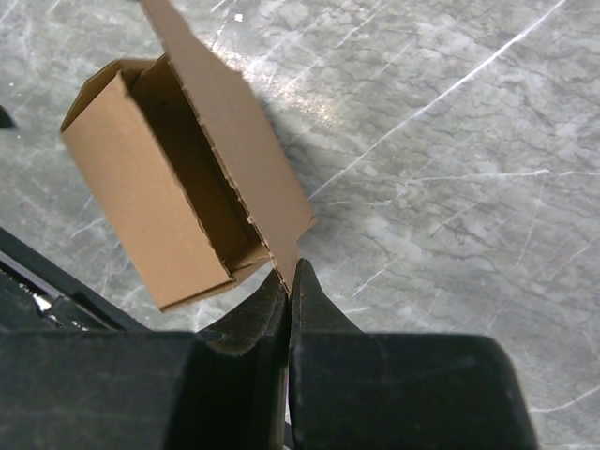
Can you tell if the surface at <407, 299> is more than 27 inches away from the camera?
no
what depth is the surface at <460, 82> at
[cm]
25.2 centimeters
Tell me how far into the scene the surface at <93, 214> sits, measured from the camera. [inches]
12.2 inches
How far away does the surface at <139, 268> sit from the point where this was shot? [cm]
19.2 centimeters
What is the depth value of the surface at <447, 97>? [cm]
25.4 centimeters
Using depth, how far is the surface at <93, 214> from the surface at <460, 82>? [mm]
306 millimeters
